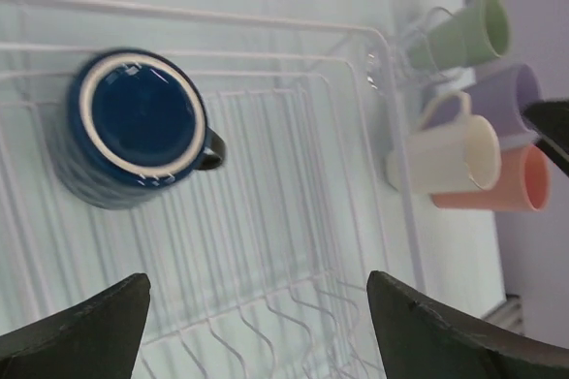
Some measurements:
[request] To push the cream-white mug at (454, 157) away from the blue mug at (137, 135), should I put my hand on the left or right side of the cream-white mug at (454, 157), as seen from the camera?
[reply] Left
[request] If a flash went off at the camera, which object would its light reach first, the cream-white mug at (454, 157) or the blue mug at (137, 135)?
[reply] The blue mug
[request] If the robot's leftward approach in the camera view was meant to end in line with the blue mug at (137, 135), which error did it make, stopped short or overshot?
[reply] Stopped short
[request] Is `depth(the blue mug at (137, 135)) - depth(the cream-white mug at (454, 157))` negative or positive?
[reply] Negative
